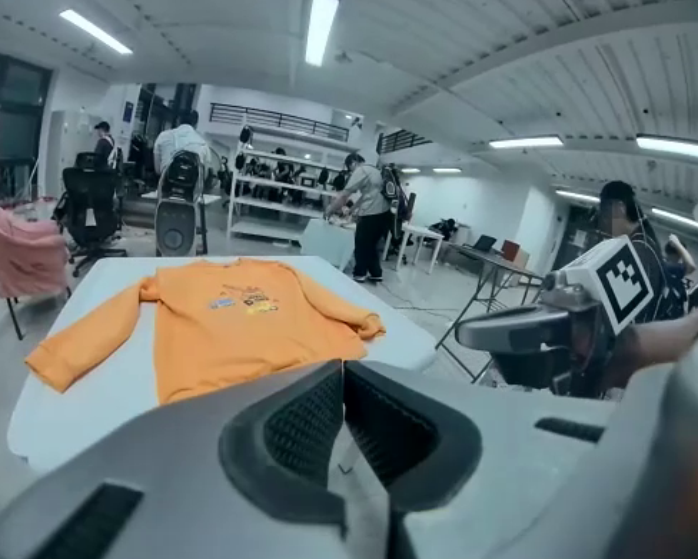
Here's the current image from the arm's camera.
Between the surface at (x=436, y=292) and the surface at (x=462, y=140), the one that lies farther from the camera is the surface at (x=462, y=140).
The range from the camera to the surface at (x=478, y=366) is 1.66 metres.
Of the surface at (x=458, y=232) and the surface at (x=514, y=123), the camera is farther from the surface at (x=458, y=232).
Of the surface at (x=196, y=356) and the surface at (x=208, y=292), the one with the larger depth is the surface at (x=208, y=292).
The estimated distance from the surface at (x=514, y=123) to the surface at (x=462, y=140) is 1.57 metres.
